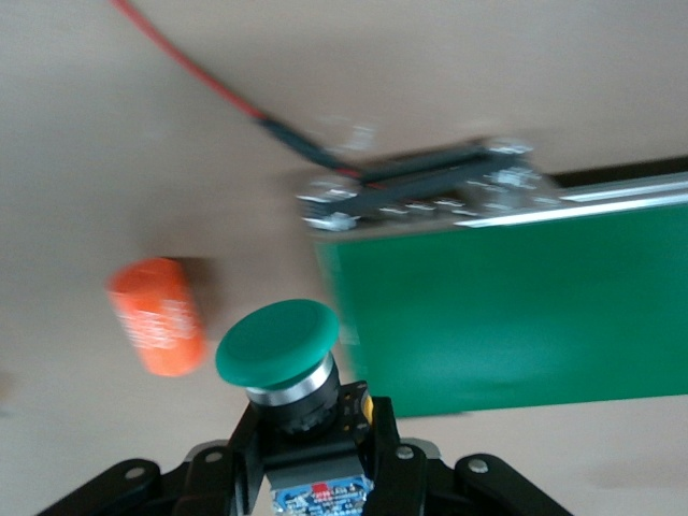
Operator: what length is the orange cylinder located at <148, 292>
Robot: It's 0.091 m long.
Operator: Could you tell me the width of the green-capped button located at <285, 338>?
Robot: Just about 0.039 m.
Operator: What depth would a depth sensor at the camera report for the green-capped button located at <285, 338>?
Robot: Approximately 0.128 m.
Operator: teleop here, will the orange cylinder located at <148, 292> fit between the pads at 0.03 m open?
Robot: Nope
